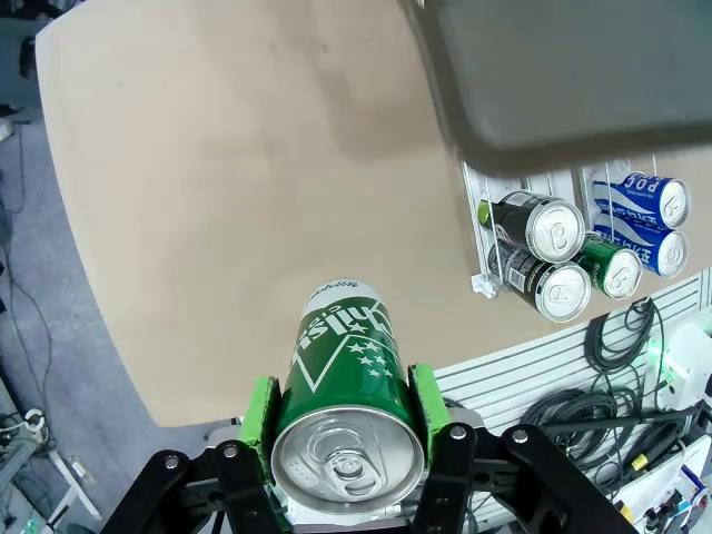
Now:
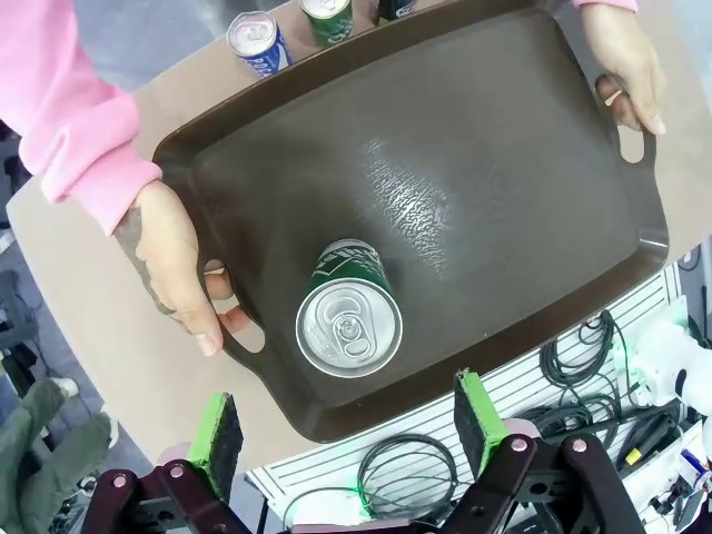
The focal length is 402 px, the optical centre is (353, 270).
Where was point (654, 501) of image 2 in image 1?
[650, 512]
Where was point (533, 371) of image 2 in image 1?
[576, 348]
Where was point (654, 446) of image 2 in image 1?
[659, 455]
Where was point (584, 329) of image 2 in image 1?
[631, 313]
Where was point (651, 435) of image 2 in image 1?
[658, 443]
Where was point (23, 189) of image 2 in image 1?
[67, 14]
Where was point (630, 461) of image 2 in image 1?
[636, 466]
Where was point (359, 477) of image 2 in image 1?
hidden
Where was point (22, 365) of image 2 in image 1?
out of view
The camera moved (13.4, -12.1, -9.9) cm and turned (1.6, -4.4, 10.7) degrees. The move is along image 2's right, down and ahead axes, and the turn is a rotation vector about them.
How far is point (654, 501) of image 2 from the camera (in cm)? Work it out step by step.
Same point in image 1: (650, 512)
Lens distortion: too large to triangulate
Estimated depth: about 71.5 cm
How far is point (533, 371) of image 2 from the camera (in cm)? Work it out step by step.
Same point in image 1: (576, 348)
Lens distortion: too large to triangulate
Estimated depth: about 72.9 cm
